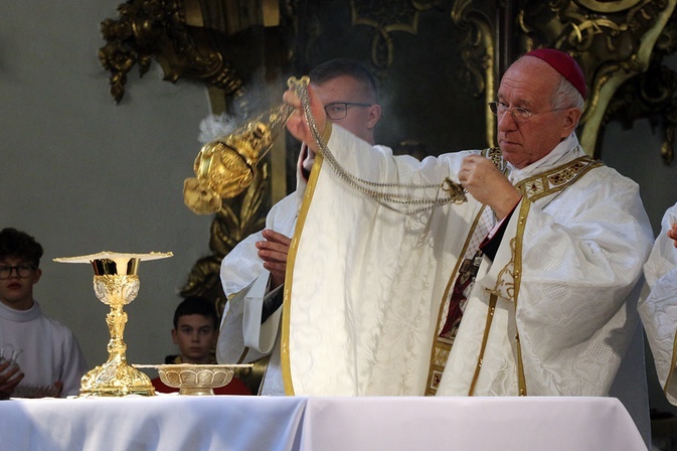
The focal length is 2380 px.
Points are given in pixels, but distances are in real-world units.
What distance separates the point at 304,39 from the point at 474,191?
523cm

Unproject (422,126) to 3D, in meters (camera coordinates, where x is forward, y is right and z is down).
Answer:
(12.32, 0.44, -0.51)

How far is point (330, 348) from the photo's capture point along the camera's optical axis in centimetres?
642

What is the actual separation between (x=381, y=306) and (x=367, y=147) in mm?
484

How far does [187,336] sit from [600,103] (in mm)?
2513

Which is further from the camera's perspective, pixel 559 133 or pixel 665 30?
pixel 665 30

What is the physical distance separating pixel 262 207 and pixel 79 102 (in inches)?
42.6

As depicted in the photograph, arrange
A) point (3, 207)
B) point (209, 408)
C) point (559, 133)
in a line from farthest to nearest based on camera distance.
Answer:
point (3, 207) > point (559, 133) > point (209, 408)

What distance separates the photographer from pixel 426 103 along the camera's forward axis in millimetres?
12362

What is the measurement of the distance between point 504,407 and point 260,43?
7.38 metres

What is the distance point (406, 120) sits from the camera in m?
12.3

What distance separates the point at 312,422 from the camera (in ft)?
15.8

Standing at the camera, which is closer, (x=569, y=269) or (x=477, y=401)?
(x=477, y=401)

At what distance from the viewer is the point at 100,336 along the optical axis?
40.2ft

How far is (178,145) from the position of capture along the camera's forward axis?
12.4 meters

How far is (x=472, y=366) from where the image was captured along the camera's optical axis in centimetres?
710

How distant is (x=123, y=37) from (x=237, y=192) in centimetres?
600

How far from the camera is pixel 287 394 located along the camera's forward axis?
20.3 ft

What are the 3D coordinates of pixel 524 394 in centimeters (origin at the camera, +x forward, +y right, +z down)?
(687, 54, 49)

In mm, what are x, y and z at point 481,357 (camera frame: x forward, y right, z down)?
(7100, 427, 395)

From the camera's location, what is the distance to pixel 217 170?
605 cm

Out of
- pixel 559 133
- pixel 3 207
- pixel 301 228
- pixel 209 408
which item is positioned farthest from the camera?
pixel 3 207

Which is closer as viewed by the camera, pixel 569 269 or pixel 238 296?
pixel 569 269
